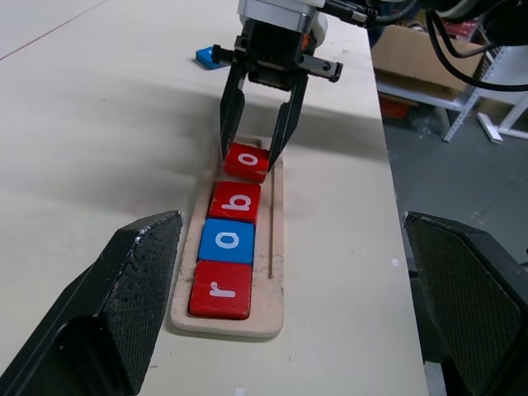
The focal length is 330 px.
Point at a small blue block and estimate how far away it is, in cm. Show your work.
Location: (228, 241)
Endpoints: (201, 238), (253, 244)
Apparent span = sqrt((253 - 201)**2 + (244 - 238)**2) = 52 px
Actual span ~ 3.2 cm
Depth = focal length * actual span / apparent span = 330 * 3.2 / 52 = 20.3 cm
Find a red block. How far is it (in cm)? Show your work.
Location: (220, 294)
Endpoints: (193, 287), (250, 292)
Apparent span = sqrt((250 - 193)**2 + (292 - 287)**2) = 57 px
Actual span ~ 3.1 cm
Depth = focal length * actual span / apparent span = 330 * 3.1 / 57 = 17.9 cm
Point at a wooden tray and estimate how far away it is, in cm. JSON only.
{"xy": [265, 321], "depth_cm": 17.3}
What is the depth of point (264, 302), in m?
0.180
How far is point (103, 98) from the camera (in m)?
0.291
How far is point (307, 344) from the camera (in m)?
0.173
